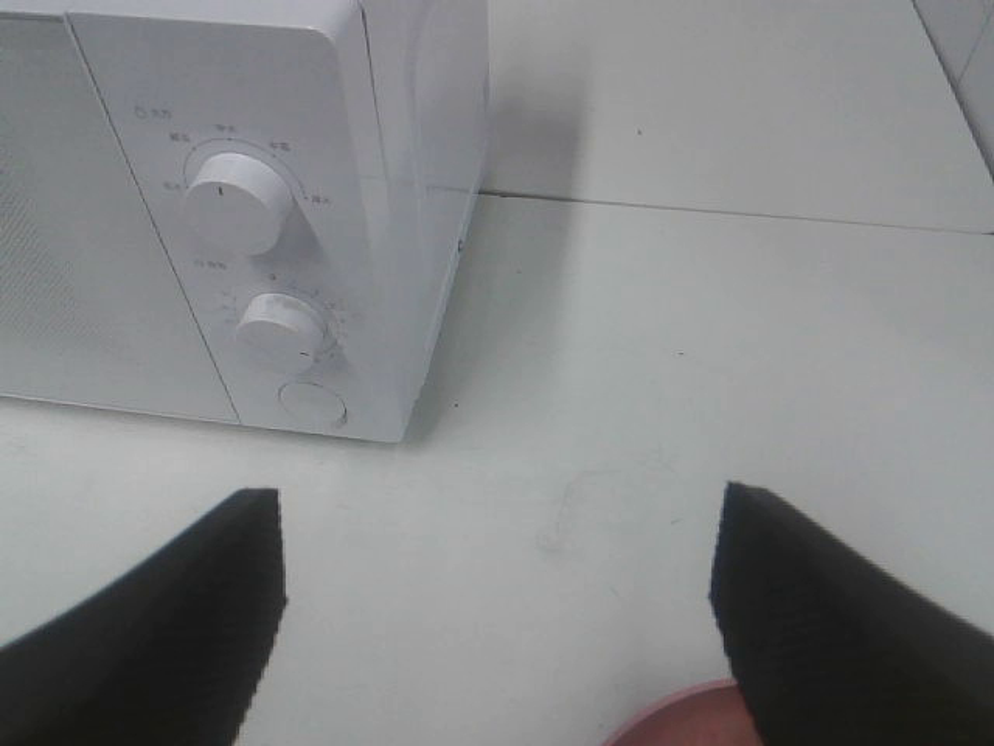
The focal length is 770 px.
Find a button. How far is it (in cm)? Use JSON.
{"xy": [311, 404], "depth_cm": 40.6}
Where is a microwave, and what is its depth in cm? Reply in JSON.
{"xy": [398, 173], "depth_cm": 34.6}
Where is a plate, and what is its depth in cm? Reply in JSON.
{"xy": [685, 721], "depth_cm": 32.8}
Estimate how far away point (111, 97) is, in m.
0.283
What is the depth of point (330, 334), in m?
0.362
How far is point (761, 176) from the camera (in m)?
0.601
